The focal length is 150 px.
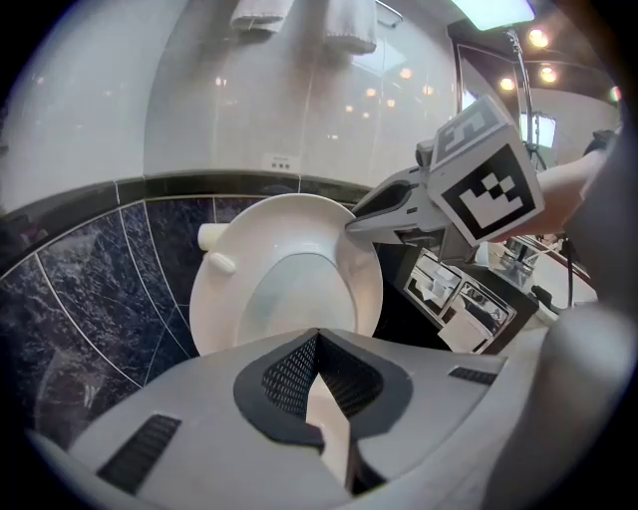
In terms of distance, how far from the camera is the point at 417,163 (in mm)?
475

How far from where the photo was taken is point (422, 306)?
0.408 metres

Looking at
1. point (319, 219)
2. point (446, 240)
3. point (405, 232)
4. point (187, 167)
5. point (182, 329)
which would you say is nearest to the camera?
point (446, 240)

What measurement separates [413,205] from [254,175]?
1.248 ft

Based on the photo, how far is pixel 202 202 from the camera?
1.143 feet

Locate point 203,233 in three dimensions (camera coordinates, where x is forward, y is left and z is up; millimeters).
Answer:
(324, 279, 47)

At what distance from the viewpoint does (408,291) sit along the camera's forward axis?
464mm

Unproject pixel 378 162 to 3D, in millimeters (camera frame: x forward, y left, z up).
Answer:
(439, -207, 300)

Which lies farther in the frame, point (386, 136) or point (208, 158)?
point (386, 136)

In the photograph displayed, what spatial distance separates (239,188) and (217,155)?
10.6 cm

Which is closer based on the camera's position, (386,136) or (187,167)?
(187,167)

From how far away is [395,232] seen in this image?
14.6cm

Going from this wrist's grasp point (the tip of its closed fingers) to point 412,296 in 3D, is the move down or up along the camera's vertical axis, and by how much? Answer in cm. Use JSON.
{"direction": "down", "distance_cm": 9.5}

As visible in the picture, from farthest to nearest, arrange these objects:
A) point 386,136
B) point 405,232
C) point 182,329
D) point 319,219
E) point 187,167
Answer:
point 182,329 → point 386,136 → point 187,167 → point 319,219 → point 405,232

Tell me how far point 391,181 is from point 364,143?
13.71 inches

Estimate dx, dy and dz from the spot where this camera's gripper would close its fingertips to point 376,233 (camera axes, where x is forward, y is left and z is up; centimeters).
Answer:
(5.1, -5.9, 7.5)

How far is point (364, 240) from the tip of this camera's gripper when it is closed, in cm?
11.5

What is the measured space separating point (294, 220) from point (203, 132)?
386 millimetres

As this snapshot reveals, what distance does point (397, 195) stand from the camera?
16.9 centimetres

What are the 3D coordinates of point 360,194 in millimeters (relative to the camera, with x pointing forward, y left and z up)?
(473, -147, 193)

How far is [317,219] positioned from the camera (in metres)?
0.180

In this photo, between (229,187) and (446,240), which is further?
(229,187)

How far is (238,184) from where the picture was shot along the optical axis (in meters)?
0.358

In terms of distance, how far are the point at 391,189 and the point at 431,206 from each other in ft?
0.216

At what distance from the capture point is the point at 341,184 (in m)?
0.439

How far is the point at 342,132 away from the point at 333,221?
0.364 meters

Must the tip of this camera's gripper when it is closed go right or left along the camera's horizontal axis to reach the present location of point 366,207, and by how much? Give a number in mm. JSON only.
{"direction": "right", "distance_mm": 59}
